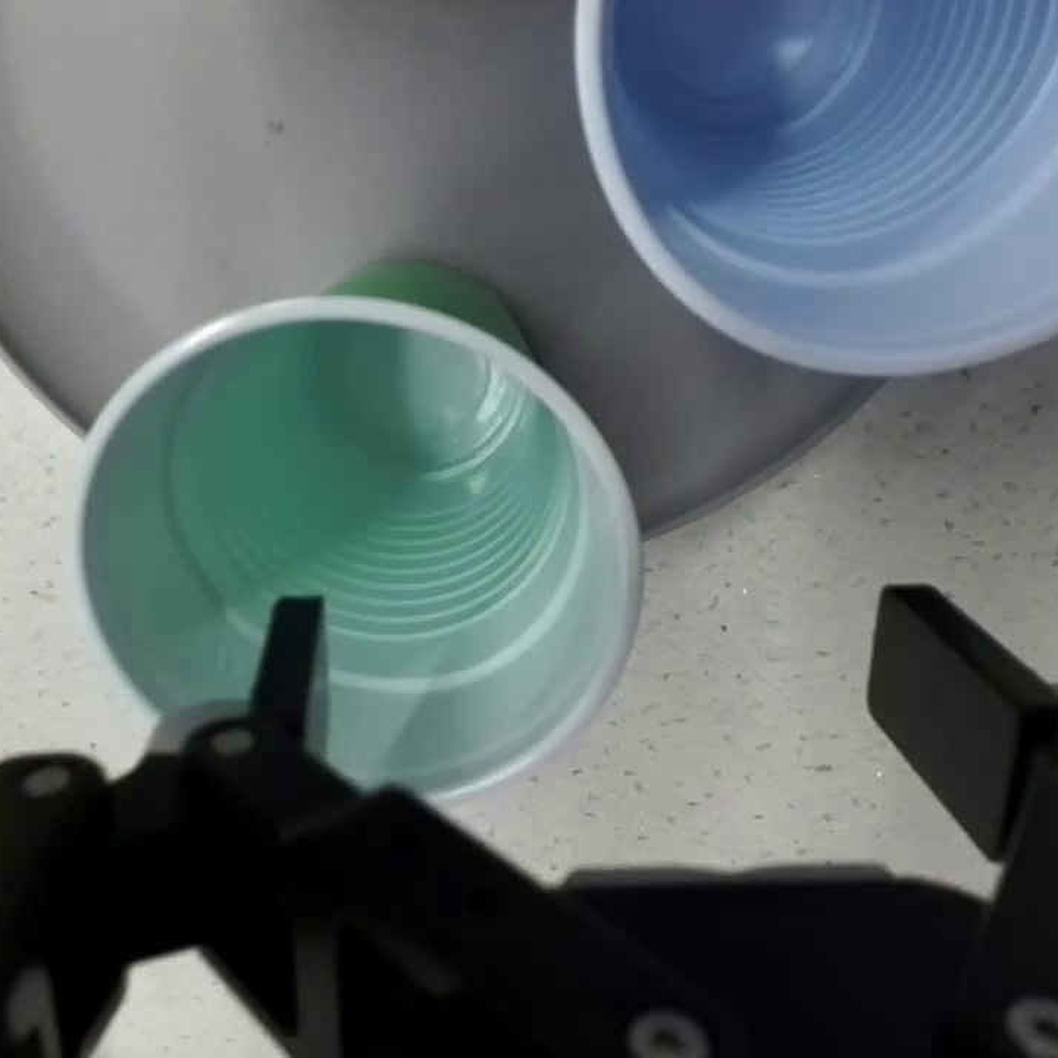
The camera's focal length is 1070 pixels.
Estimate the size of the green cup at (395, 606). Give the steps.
True size ≈ 9.0 cm
Edge pixels: (207, 324), (507, 774)
Apparent size = sqrt((507 - 207)^2 + (774 - 324)^2) = 541 px
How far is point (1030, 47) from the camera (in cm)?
18.0
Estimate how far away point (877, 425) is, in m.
0.277
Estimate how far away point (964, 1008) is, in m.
0.070
